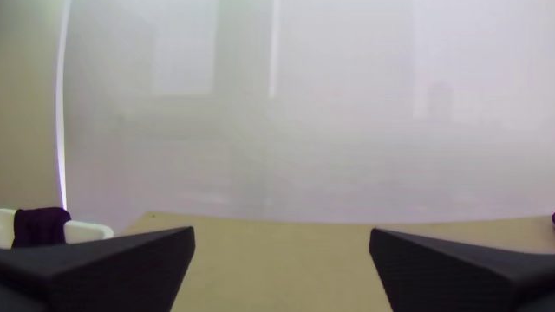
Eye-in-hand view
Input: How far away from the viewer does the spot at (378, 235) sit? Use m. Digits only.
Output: 0.100
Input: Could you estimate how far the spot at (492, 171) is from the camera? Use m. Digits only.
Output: 0.661
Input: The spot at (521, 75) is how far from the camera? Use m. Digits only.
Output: 0.615
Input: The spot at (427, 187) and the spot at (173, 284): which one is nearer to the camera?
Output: spot at (173, 284)
